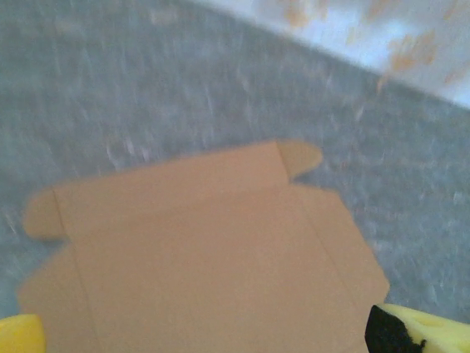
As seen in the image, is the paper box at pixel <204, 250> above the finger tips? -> yes
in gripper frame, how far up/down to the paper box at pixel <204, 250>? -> down 0.070m
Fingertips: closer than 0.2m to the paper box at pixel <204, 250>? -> yes
